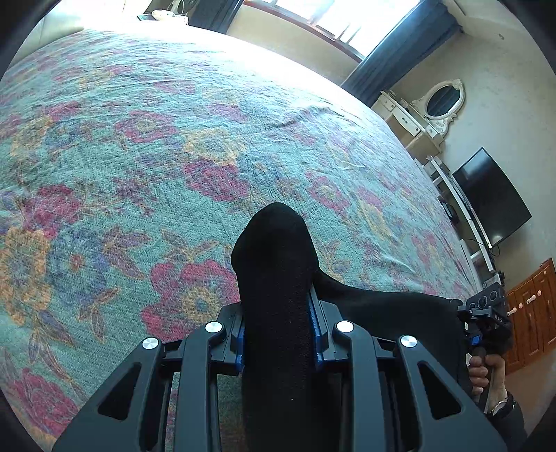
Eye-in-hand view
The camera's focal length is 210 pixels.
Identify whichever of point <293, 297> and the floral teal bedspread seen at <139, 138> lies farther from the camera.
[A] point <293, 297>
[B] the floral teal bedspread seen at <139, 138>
B
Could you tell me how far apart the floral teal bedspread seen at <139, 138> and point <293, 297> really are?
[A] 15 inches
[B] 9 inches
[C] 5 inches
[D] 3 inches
B
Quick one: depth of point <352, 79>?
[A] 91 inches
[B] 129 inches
A
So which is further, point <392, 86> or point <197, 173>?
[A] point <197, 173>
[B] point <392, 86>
B
